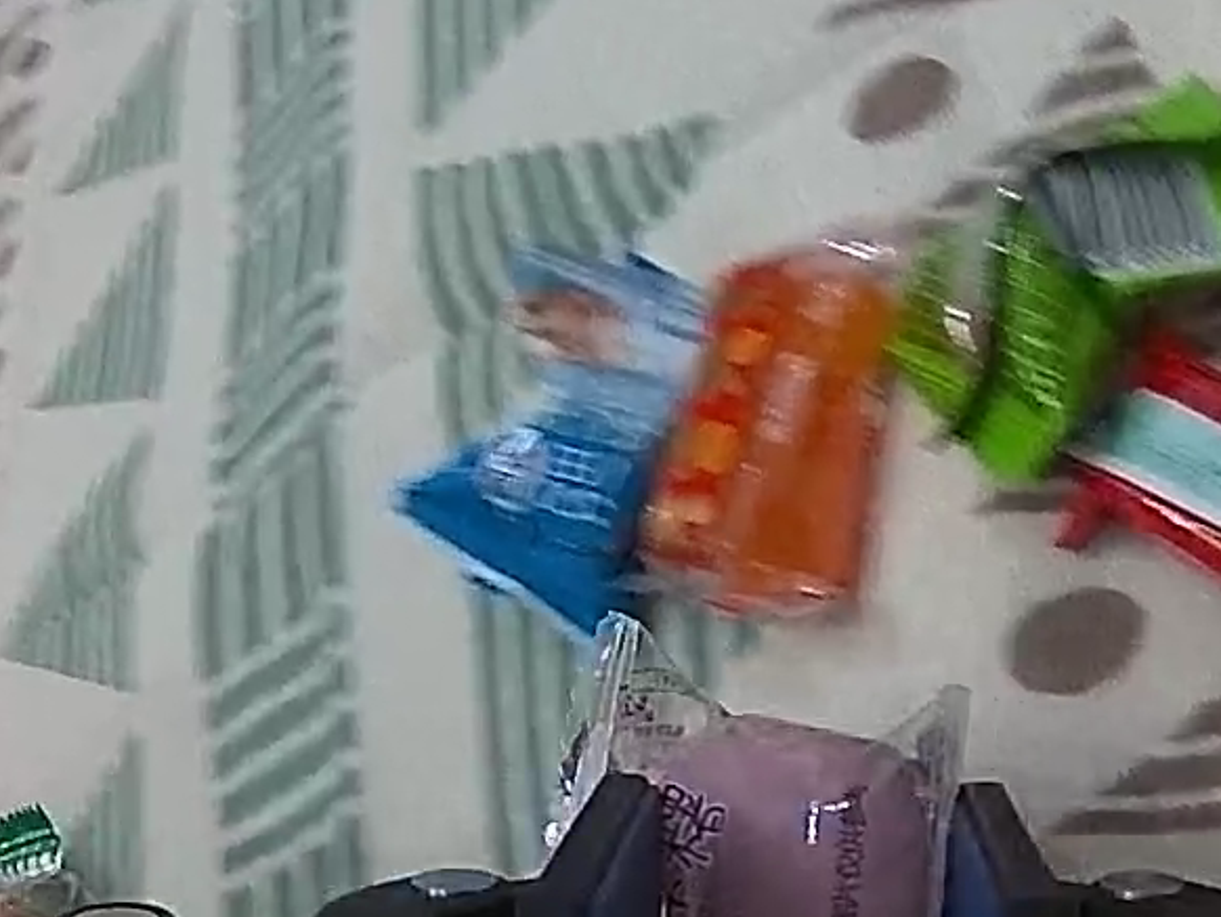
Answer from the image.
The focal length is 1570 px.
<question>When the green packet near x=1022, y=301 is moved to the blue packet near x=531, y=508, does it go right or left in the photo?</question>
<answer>left</answer>
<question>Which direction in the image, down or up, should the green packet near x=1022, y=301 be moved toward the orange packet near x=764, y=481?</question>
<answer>down</answer>
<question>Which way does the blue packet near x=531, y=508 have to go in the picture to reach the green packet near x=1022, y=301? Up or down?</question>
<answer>up</answer>
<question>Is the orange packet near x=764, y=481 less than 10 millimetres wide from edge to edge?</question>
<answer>no</answer>
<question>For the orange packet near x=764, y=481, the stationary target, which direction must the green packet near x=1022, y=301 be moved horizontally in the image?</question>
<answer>left</answer>
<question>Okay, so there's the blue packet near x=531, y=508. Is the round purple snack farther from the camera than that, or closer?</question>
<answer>closer</answer>
